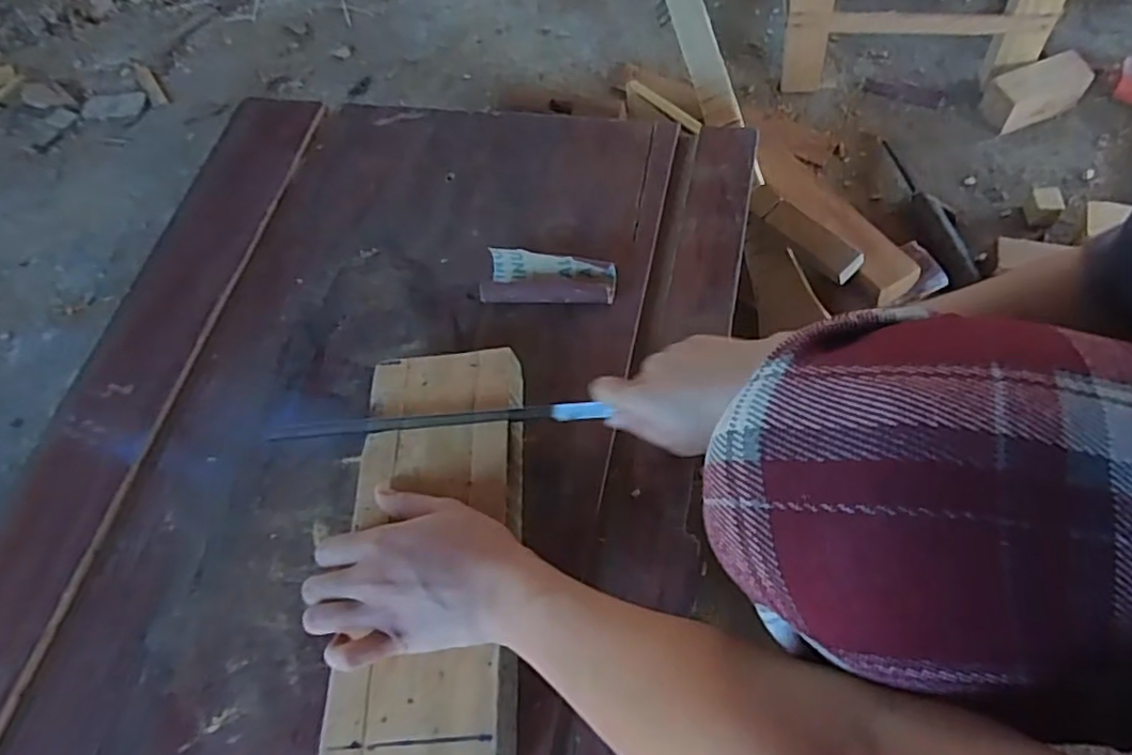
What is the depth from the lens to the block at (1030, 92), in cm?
82.8
